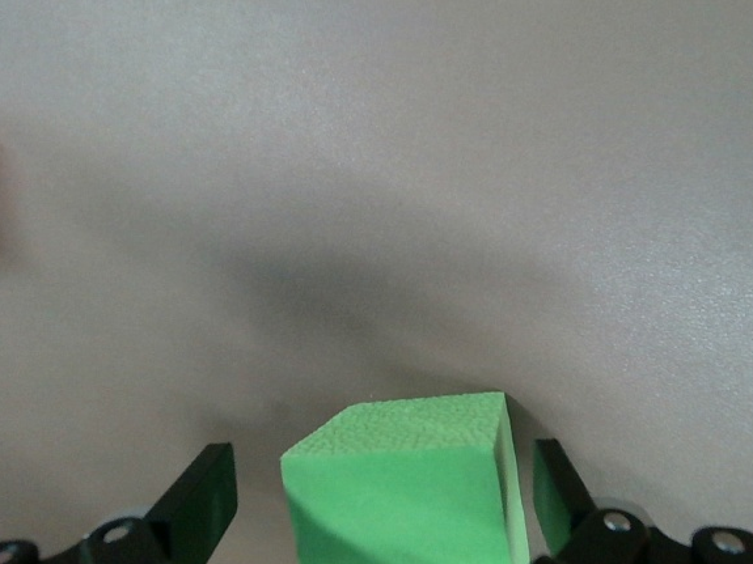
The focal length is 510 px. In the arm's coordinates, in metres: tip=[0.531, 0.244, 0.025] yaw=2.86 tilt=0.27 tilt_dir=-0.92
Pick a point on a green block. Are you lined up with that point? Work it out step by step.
Green block: pixel (404, 487)
Where the gripper would land: (386, 448)
Gap right in the picture: about 0.013 m
Gap up in the picture: about 0.001 m
Picture right, in the arm's axes = (cos(yaw), sin(yaw)) = (cos(2.86), sin(2.86)) = (-0.961, 0.278)
Picture up, in the arm's axes = (-sin(yaw), cos(yaw)) = (-0.278, -0.961)
Move = gap right * picture right + gap up * picture up = 0.013 * (-0.961, 0.278) + 0.001 * (-0.278, -0.961) = (-0.013, 0.003) m
New position = tip + move = (0.531, 0.244) + (-0.013, 0.003) = (0.518, 0.247) m
Length of the move = sqrt((-0.013)^2 + 0.003^2) = 0.013 m
Lined up (within 0.02 m)? 0.013 < 0.02, so yes
